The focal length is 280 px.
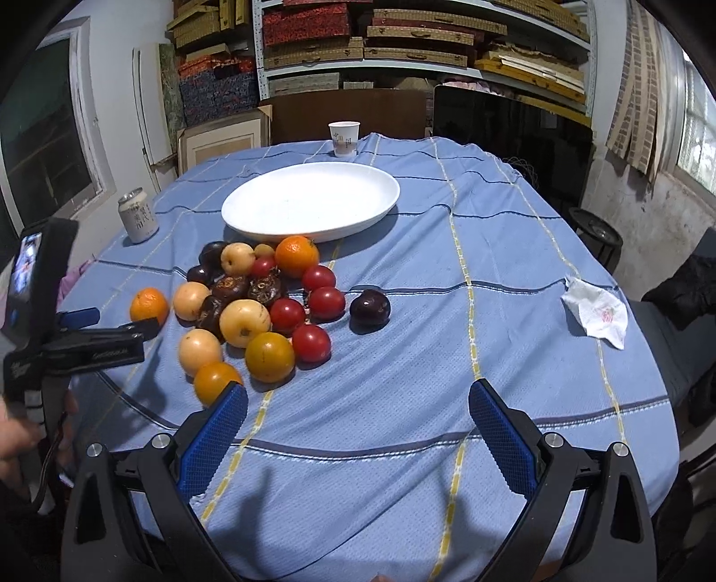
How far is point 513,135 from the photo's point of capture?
1058mm

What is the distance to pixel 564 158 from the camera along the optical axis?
3.500 feet

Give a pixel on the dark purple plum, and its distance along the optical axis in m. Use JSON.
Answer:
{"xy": [369, 308], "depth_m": 0.224}

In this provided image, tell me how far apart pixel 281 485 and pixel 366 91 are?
60.54 inches

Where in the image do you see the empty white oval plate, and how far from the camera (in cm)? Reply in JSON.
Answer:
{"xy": [251, 197], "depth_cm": 39.5}

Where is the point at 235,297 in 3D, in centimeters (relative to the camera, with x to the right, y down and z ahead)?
(-11.9, -0.8, 24.5)

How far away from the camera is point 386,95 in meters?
1.098

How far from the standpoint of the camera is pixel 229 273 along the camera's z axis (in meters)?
0.274

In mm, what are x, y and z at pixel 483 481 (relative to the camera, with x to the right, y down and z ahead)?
(77, 110, 133)

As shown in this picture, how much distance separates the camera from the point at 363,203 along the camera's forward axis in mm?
383

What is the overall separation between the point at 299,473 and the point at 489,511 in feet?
0.395

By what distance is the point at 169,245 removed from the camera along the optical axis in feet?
1.147

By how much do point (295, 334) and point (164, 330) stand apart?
0.151 m

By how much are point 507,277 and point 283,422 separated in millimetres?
261

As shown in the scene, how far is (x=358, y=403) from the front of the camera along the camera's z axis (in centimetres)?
18.4

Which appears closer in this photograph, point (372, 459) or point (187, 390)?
point (372, 459)

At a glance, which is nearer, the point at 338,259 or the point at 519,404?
the point at 519,404

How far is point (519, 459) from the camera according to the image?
0.201 ft

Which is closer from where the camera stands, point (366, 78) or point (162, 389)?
point (162, 389)
